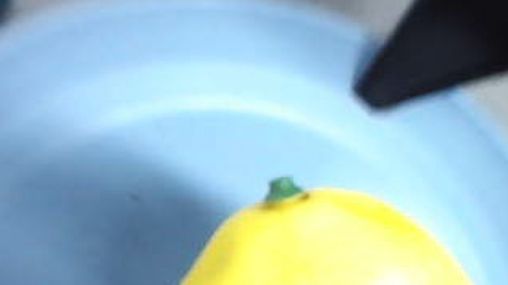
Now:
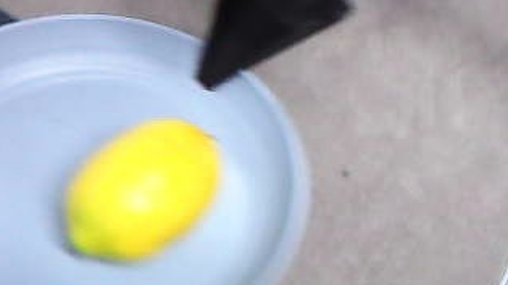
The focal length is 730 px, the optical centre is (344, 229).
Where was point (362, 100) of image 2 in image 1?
out of view
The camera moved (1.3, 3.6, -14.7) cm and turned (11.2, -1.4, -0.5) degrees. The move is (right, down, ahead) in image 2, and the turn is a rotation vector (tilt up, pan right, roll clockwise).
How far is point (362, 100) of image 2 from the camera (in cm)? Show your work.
Match in image 1: out of view, so can't triangulate
Estimated depth: about 53.8 cm
